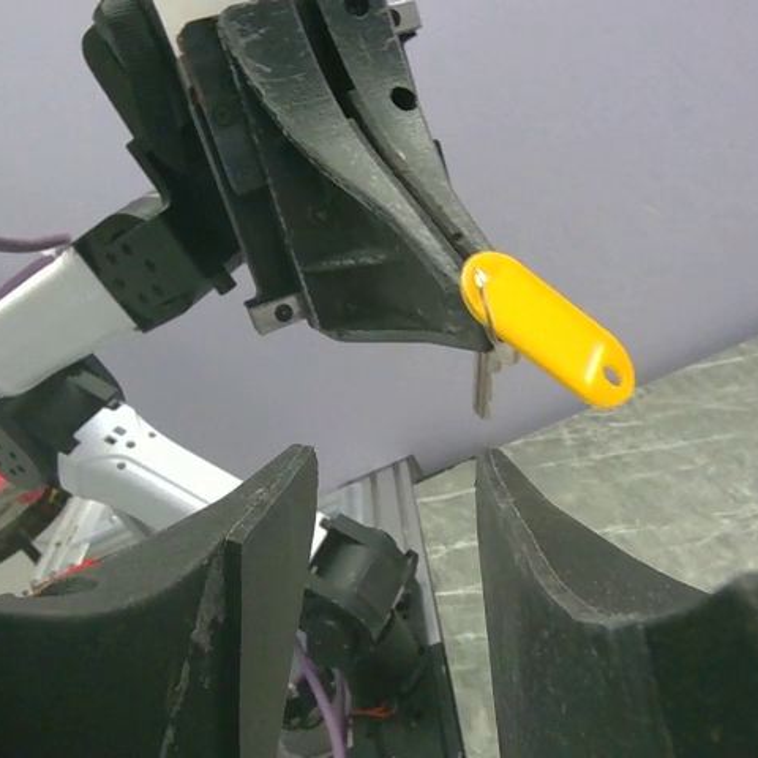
Fingertips: closer than 2 cm to the yellow key tag at (521, 308)? (yes/no)

no

